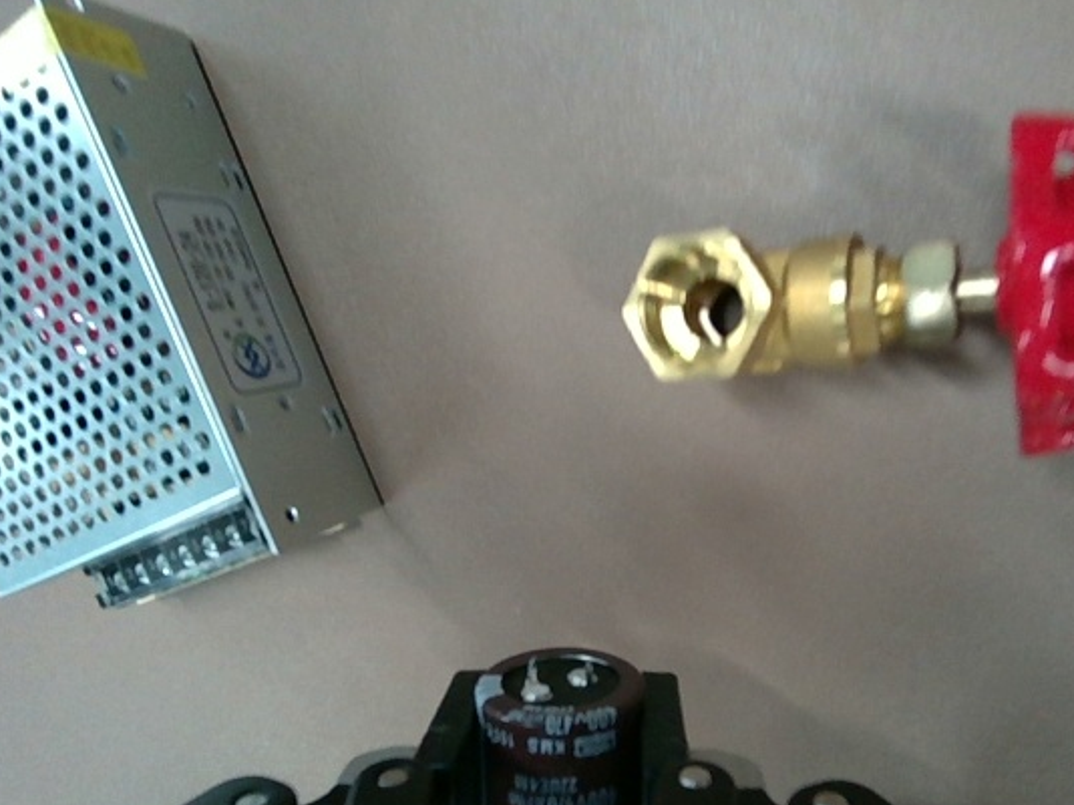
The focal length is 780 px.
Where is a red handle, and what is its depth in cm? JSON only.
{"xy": [1058, 244], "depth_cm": 9.8}
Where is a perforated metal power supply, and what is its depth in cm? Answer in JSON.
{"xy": [159, 441], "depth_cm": 17.3}
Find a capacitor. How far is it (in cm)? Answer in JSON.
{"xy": [558, 711], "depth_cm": 12.6}
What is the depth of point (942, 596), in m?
0.160
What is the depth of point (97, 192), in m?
0.164
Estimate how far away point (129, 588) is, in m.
0.212
